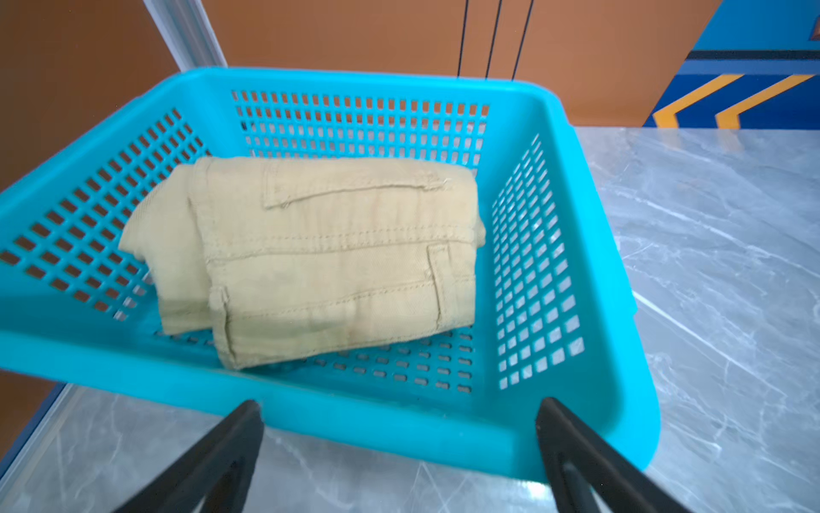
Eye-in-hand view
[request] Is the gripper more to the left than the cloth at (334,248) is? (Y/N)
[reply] N
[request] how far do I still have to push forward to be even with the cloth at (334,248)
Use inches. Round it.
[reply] 4 inches
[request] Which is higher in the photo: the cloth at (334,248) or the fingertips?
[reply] the cloth at (334,248)
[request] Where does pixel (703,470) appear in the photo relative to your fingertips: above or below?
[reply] below
